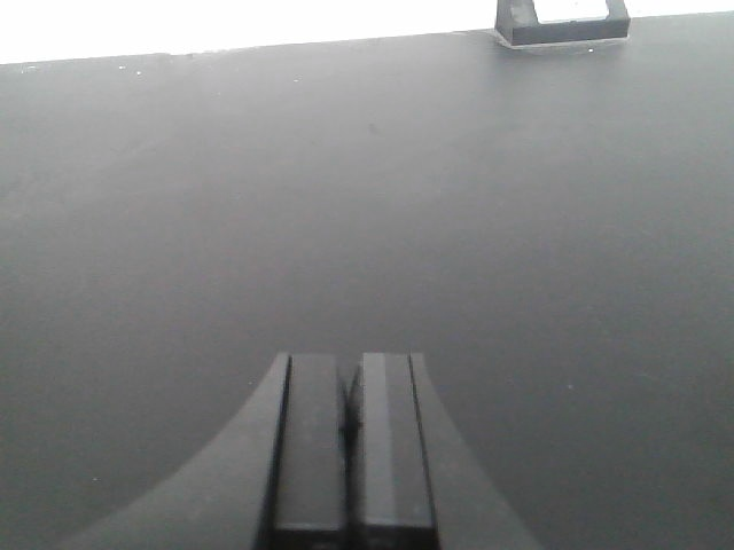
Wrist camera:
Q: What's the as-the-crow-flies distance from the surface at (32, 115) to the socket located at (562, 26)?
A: Around 67.6 cm, point to point.
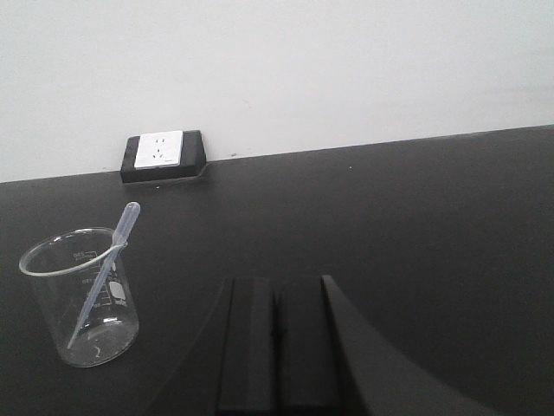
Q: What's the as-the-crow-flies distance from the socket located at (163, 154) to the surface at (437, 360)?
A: Around 62.7 cm, point to point.
